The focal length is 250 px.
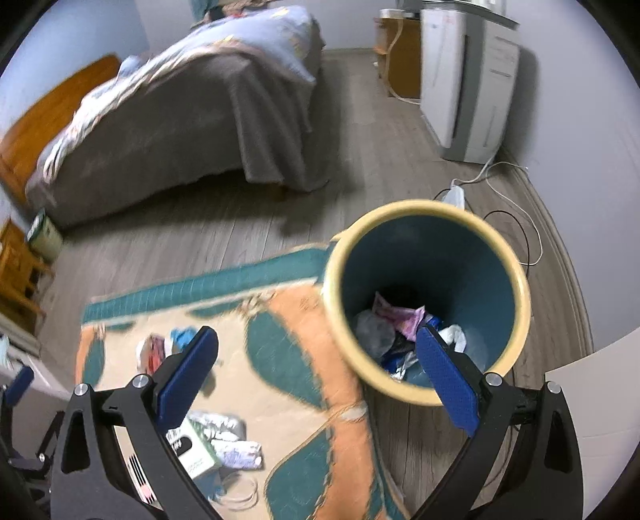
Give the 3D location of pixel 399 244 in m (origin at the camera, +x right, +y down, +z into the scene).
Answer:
(0.126, -0.026, 0.360)

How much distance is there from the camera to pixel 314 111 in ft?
3.63

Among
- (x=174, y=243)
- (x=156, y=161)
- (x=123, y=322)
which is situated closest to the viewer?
(x=123, y=322)

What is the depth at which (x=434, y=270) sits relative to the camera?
0.39 metres

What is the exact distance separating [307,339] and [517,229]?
0.73m

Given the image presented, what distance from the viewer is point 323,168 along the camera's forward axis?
0.81 m

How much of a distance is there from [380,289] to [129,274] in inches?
32.56

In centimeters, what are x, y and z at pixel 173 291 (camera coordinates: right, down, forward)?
(-21.8, 4.5, 32.7)

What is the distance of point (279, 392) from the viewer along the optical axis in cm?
24.0

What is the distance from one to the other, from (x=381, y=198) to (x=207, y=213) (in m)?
0.57

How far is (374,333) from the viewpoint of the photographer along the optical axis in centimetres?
39.5

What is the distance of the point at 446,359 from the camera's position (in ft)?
0.26

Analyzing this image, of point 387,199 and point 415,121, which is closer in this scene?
point 387,199

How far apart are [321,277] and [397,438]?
0.36 metres

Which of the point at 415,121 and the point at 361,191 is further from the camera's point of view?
the point at 415,121

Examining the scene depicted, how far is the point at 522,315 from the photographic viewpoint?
21.0cm

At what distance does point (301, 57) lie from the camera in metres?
0.63
